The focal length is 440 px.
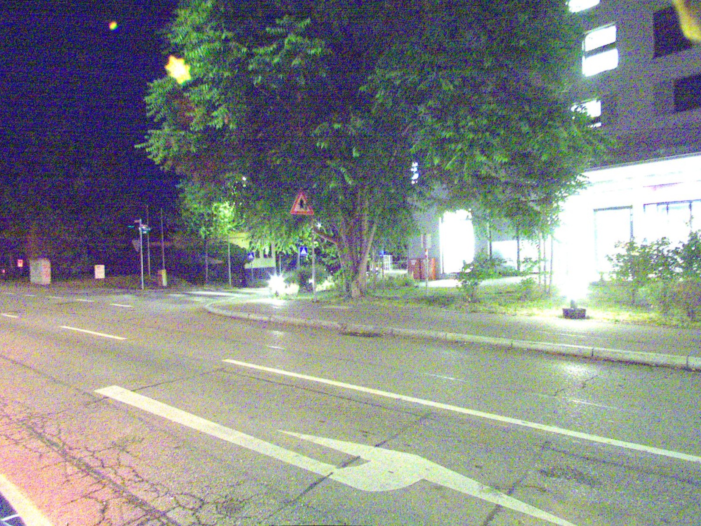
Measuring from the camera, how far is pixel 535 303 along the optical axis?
36.2ft

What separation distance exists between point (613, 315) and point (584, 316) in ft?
2.25

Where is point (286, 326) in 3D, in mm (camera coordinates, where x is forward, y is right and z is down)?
(9702, -1429, 1379)

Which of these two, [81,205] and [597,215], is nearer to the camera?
[597,215]

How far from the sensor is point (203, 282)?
3731 cm

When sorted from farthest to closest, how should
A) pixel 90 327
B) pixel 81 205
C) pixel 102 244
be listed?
pixel 81 205, pixel 102 244, pixel 90 327

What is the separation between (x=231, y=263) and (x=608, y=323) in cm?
3396

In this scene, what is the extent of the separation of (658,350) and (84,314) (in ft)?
44.1

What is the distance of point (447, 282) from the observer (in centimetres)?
2258

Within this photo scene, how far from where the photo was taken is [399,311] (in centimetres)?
1043

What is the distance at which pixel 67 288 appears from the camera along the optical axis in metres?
27.0

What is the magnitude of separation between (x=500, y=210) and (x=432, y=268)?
537 inches

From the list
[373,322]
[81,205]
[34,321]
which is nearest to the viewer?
[373,322]

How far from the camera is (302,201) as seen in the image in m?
12.2

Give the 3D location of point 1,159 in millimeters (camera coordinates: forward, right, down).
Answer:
(36165, -30493, -8757)

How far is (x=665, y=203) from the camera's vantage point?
17953 millimetres

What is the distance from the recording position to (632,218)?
60.8 feet

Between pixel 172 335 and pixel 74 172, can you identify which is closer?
pixel 172 335

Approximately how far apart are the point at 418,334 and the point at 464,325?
99 cm

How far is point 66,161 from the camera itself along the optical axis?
2801 centimetres

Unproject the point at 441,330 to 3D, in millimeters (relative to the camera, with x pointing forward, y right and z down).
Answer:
(8097, 1651, 1192)

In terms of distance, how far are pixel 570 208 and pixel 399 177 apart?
17.8 ft

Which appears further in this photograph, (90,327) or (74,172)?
(74,172)
